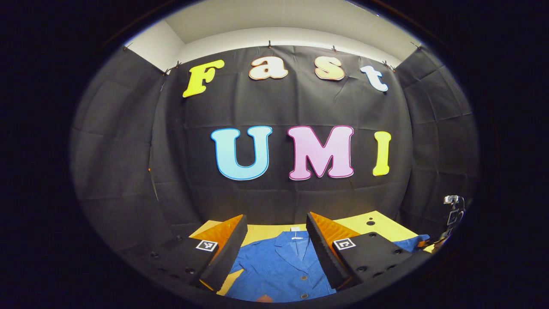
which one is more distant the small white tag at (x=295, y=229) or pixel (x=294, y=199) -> pixel (x=294, y=199)
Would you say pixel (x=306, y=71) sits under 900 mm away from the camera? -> yes
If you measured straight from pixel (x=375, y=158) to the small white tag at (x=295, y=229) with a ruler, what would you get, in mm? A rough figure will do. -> 632
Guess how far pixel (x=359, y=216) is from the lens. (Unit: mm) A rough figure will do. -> 624
